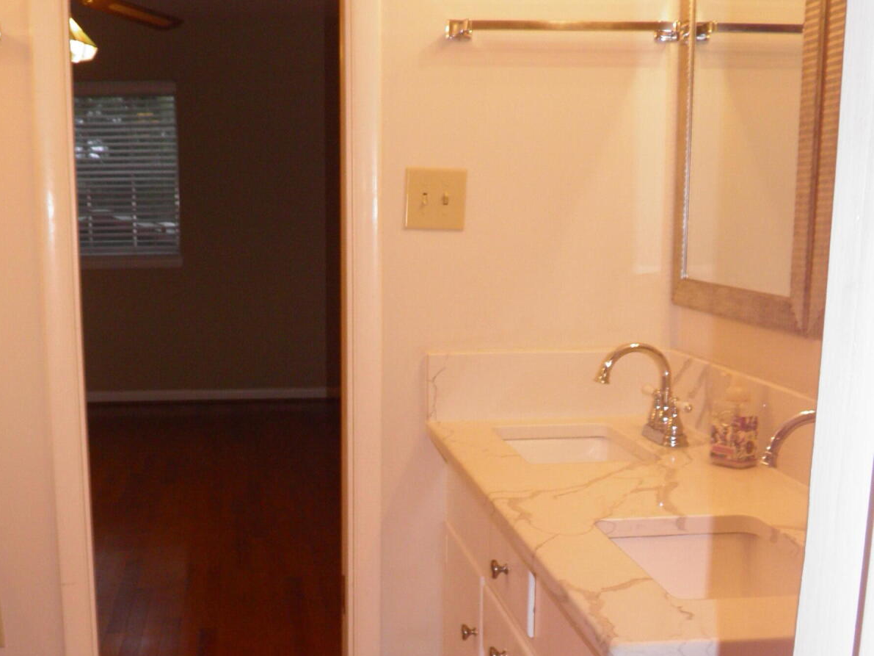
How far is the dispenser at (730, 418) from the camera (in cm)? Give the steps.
Edge pixels: (735, 379), (732, 468)
Real size ≈ 17.2 cm
Size in pixels = √((735 - 732)² + (468 - 379)²) = 89 px
Focal length ≈ 1190 px
Distance = focal length · real size / size in pixels = 1190 · 17.2 / 89 = 230.0 cm
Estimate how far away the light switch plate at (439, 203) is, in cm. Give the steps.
Edge pixels: (435, 168), (435, 231)
Real size ≈ 14.3 cm
Size in pixels = 231 - 168 = 63 px
Distance = focal length · real size / size in pixels = 1190 · 14.3 / 63 = 270.1 cm
